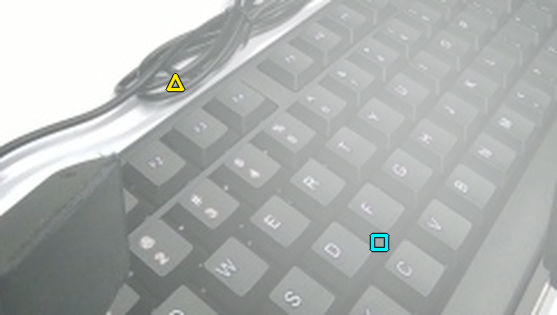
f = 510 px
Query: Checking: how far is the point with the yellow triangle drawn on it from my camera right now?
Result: Roughly 19.8cm
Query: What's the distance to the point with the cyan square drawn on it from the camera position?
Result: Roughly 15.1cm
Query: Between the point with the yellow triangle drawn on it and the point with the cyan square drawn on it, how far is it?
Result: Roughly 10.1cm
